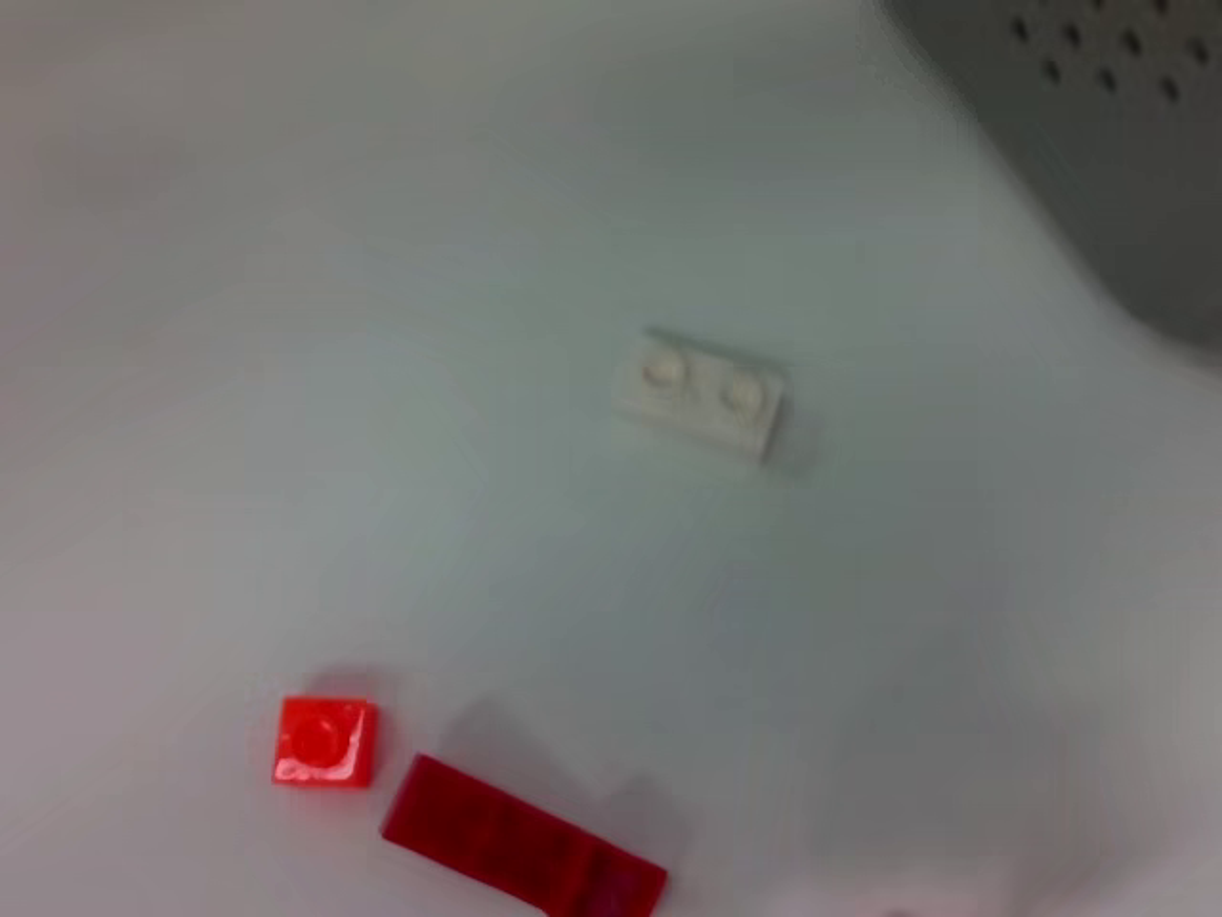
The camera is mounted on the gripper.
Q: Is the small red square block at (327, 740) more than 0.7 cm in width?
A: Yep
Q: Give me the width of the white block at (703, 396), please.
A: About 1.8 cm
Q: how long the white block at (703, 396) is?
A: About 3.4 cm
